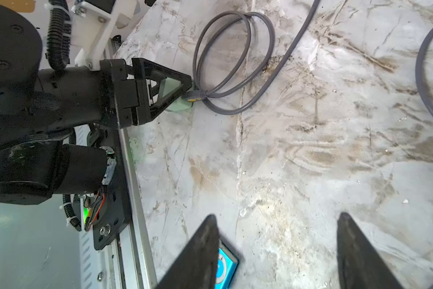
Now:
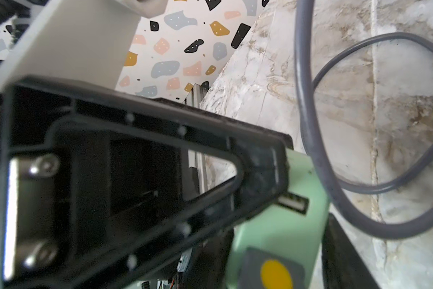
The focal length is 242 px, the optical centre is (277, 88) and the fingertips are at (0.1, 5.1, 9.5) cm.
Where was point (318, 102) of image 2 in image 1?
[214, 58]
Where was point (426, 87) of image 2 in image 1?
[271, 51]
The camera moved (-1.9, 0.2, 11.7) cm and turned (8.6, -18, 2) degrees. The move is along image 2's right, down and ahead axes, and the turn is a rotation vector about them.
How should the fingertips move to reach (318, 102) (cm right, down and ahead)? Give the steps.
Match in image 1: (214, 58)
Lens distortion: small
Without the rotation = (214, 58) rotated by (-8.6, 18, -2) degrees = (291, 96)
Shift in x = 291 - 318 = -27 px
Pixels from centre = 291 - 277 = 14 px
Depth = (focal length * move right - pixels from centre * move ahead) / shift = (242 * (-1.9) - 14 * 11.7) / (-27) = (-459.8 - 163.8) / (-27) = -623.6 / (-27) = 23.1 cm
Right of the camera = (x - centre x) * depth / focal length = (318 - 277) * 23.1 / 242 = 3.9 cm
Down from the camera = (y - centre y) * depth / focal length = (102 - 88) * 23.1 / 242 = 1.3 cm
Offset = (right, down, depth) - fingertips = (3.9, 1.3, 23.1) - (0.1, 5.1, 9.5) = (3.8, -3.8, 13.6) cm
Would the fingertips close on that exact spot? no
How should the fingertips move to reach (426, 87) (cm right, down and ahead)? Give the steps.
Match in image 1: (271, 51)
Lens distortion: small
Without the rotation = (271, 51) rotated by (-8.6, 18, -2) degrees = (348, 86)
Shift in x = 348 - 426 = -78 px
Pixels from centre = 348 - 277 = 71 px
Depth = (focal length * move right - pixels from centre * move ahead) / shift = (242 * (-1.9) - 71 * 11.7) / (-78) = (-459.8 - 830.7) / (-78) = -1290.5 / (-78) = 16.5 cm
Right of the camera = (x - centre x) * depth / focal length = (426 - 277) * 16.5 / 242 = 10.2 cm
Down from the camera = (y - centre y) * depth / focal length = (87 - 88) * 16.5 / 242 = -0.1 cm
Offset = (right, down, depth) - fingertips = (10.2, -0.1, 16.5) - (0.1, 5.1, 9.5) = (10.1, -5.2, 7.0) cm
Would the fingertips close on that exact spot? no
